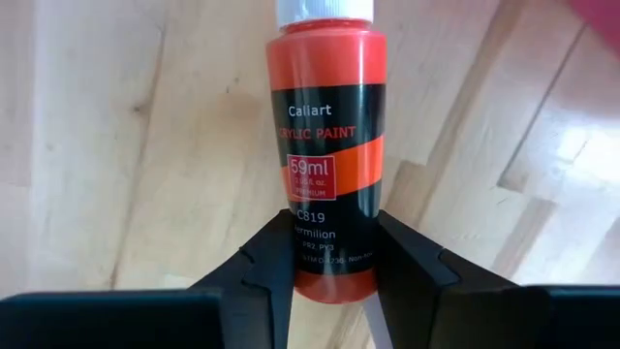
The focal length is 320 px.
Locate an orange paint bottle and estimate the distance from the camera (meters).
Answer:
[327,145], 0.080 meters

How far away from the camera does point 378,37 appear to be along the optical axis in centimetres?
7.9

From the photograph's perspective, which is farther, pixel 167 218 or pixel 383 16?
pixel 167 218

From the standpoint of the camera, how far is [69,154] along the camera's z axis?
0.139m

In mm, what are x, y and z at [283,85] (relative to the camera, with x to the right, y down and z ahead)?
(-6, -22, 82)

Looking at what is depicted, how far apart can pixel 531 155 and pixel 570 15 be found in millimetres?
66

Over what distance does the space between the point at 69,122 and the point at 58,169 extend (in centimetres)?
2.3

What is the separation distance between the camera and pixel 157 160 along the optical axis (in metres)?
0.144

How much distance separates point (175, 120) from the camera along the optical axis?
0.139 m

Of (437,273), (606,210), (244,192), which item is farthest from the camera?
(606,210)

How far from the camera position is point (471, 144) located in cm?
15.9

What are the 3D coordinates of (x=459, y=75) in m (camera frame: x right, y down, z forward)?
(0.070, -0.045, 0.145)

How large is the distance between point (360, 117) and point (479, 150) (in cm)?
10.9

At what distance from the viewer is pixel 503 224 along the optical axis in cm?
17.8

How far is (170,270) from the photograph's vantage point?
0.165 m

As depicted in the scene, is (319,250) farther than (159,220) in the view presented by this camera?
No

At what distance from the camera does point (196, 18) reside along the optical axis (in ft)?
0.413

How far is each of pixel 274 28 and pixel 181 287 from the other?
0.457ft
